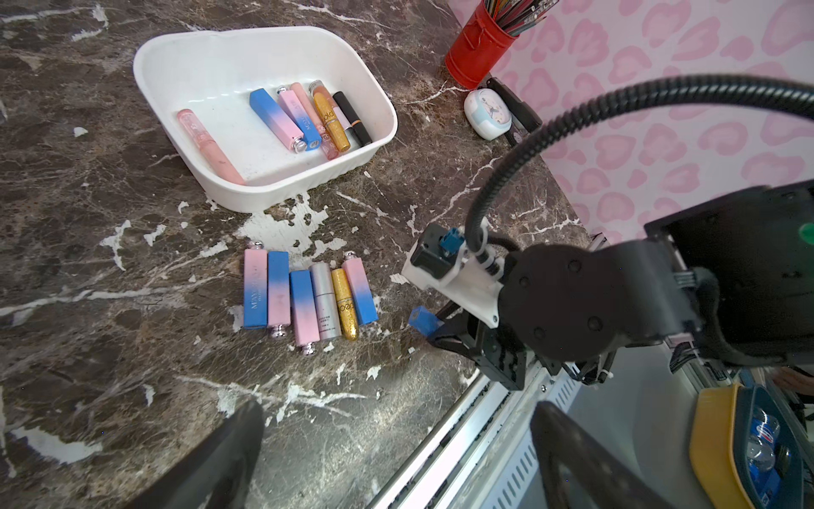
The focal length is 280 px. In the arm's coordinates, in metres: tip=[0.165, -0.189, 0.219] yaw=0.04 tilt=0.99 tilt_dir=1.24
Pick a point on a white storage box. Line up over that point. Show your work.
White storage box: pixel (199, 71)
Where the gripper would land: (288, 400)
Gap right in the image ~ -0.138 m
Gap up in the image ~ 0.293 m
Image right, in the arm's axes = (cos(yaw), sin(yaw)) = (cos(0.04), sin(0.04)) = (0.999, 0.040)
Image up, in the arm's axes = (-sin(yaw), cos(yaw)) = (-0.040, 0.999)
Move = gap right * image right + gap up * image up = -0.138 * (0.999, 0.040) + 0.293 * (-0.040, 0.999) = (-0.150, 0.287) m
New position = tip + move = (0.165, -0.189) + (-0.150, 0.287) = (0.015, 0.098) m
Distance to move = sqrt((-0.150)**2 + 0.287**2) = 0.324 m
Lined up to begin with (within 0.02 m)? 0.324 >= 0.02, so no
